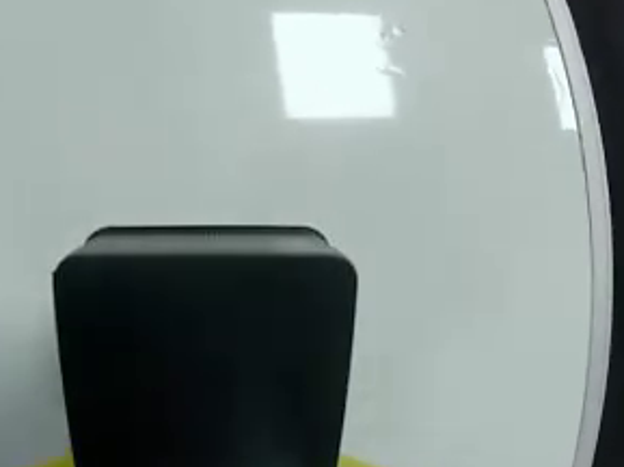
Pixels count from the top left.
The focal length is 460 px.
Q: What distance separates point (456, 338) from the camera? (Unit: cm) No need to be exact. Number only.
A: 16
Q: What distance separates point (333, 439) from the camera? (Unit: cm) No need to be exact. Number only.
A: 8
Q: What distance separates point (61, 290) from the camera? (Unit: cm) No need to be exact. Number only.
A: 7
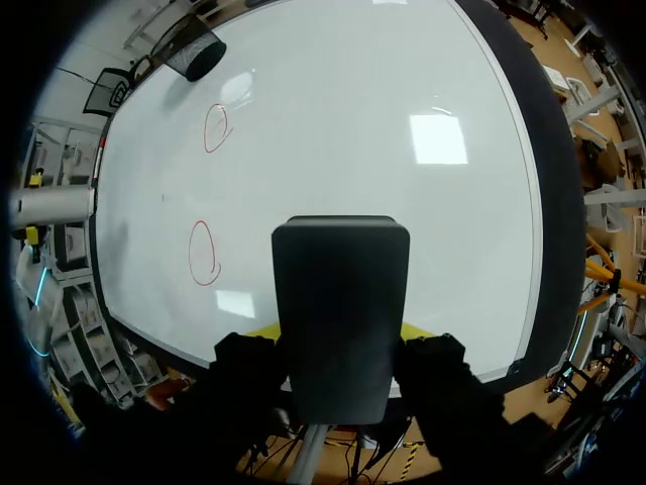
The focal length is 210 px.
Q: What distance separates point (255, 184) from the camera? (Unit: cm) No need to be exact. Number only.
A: 19
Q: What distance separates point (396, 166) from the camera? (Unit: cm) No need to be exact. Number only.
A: 17
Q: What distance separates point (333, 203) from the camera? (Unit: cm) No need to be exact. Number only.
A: 18
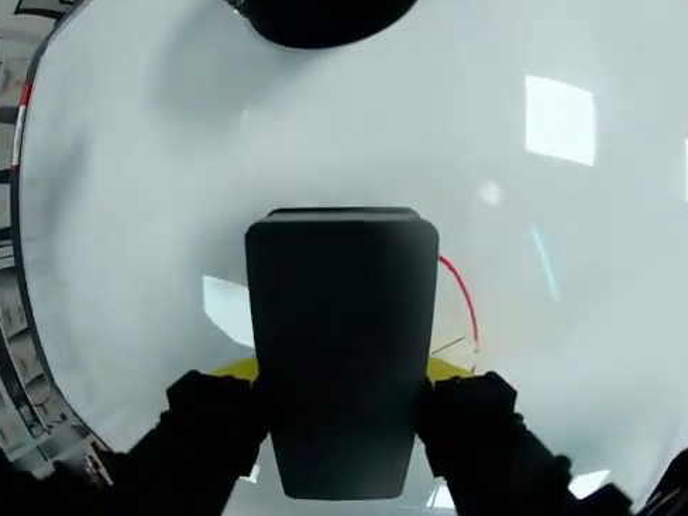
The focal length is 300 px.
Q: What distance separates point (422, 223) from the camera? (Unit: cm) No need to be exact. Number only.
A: 7
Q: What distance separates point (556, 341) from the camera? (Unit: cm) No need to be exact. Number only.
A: 9
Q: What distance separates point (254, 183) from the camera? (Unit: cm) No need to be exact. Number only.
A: 11
